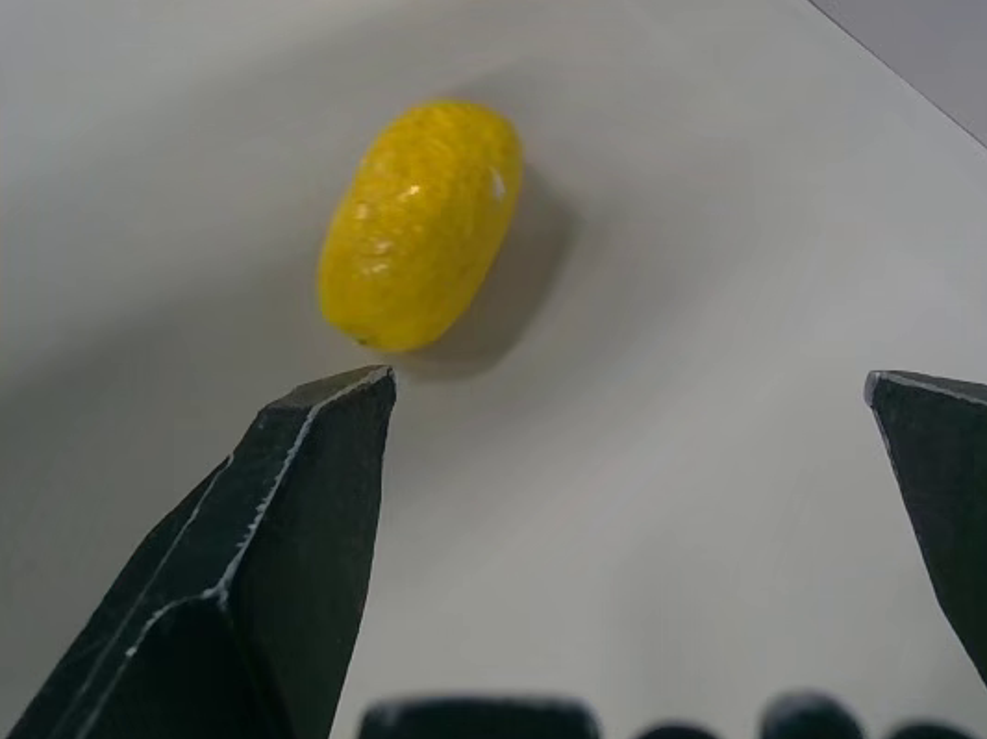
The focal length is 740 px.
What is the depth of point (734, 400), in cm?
22.2
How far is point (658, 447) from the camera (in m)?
0.212
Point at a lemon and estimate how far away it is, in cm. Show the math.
Position in the image: (423, 225)
Opposite edges: (361, 344), (480, 105)
Apparent size = sqrt((480 - 361)**2 + (344 - 105)**2) = 267 px
Physical size ~ 7.4 cm
Depth = focal length * physical size / apparent size = 740 * 7.4 / 267 = 20.5 cm
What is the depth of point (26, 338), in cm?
20.2
